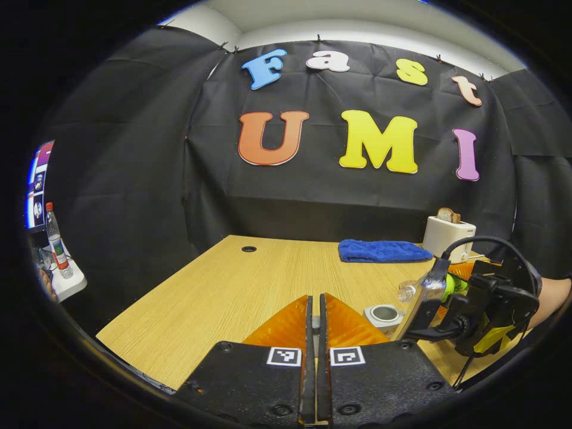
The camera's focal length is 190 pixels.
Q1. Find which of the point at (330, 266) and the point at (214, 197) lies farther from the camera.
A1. The point at (214, 197), I'd say.

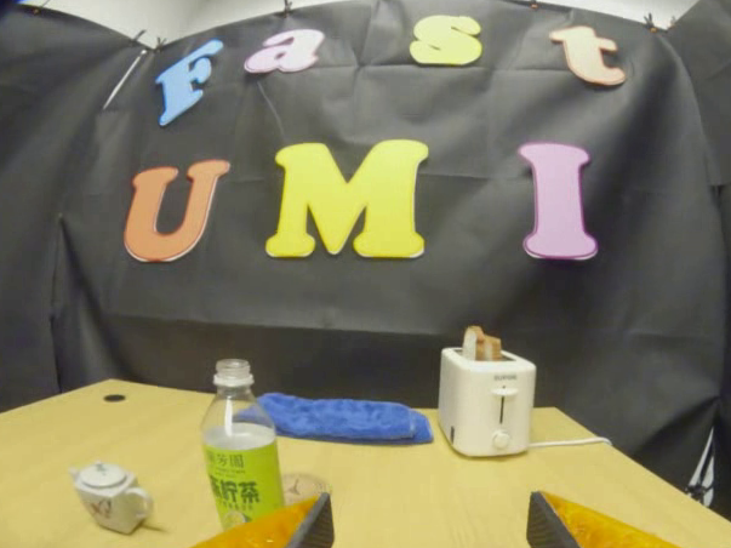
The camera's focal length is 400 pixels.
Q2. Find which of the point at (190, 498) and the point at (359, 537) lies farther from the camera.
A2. The point at (190, 498), I'd say.

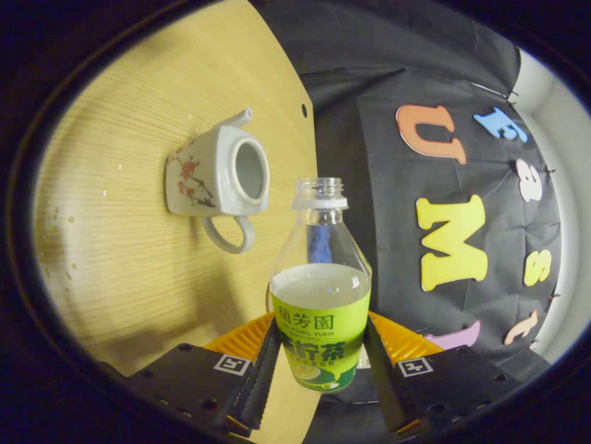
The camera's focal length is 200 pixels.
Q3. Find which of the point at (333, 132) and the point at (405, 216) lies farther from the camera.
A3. The point at (333, 132), I'd say.

